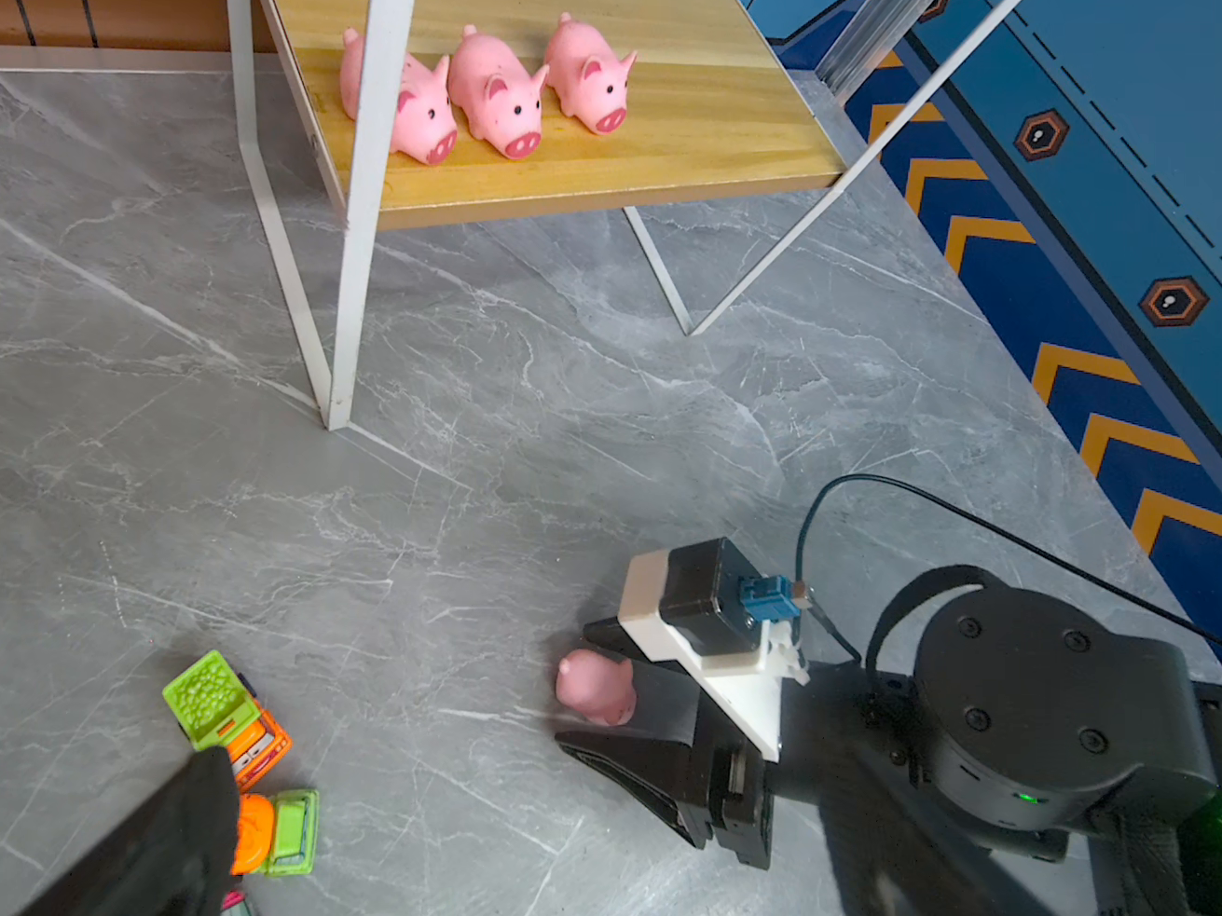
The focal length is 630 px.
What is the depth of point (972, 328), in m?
0.644
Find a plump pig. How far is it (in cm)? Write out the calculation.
Location: (580, 58)
Endpoints: (545, 52), (625, 97)
Apparent size = sqrt((625 - 545)^2 + (97 - 52)^2) = 92 px
Physical size: about 4.1 cm
Depth = focal length * physical size / apparent size = 630 * 4.1 / 92 = 28.1 cm
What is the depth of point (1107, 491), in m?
0.659
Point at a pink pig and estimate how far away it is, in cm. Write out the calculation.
Location: (493, 89)
Endpoints: (451, 68), (541, 119)
Apparent size = sqrt((541 - 451)^2 + (119 - 68)^2) = 103 px
Physical size: about 4.1 cm
Depth = focal length * physical size / apparent size = 630 * 4.1 / 103 = 25.1 cm
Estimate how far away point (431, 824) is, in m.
0.298
